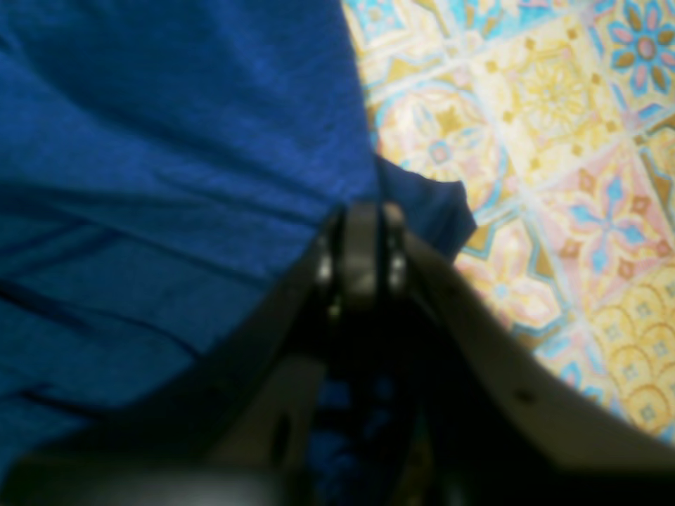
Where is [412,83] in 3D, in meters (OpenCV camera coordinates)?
(0.044, -0.099, 0.220)

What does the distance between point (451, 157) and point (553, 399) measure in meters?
0.19

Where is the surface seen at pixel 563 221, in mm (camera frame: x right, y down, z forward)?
(141, -20, 229)

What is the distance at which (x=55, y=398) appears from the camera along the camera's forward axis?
0.17 meters

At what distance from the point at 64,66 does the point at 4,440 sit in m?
0.15

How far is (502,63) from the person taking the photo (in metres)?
0.23

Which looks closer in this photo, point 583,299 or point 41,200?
point 41,200

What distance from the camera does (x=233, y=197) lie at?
0.18m

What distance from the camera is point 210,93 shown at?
0.18 meters

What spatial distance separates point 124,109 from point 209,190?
52 mm

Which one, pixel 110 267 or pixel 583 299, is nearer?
pixel 110 267

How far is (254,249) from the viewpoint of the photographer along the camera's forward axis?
7.04 inches

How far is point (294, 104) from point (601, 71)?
0.21 metres

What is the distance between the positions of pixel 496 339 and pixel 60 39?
0.21m

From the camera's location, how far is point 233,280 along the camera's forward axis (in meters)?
0.18

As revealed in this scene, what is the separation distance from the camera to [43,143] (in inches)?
6.52

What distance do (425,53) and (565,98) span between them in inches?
3.84

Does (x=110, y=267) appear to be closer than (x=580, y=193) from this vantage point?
Yes

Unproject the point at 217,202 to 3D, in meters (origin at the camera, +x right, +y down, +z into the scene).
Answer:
(-0.053, -0.022, 0.177)

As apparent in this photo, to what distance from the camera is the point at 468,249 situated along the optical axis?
217mm

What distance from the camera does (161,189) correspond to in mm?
172
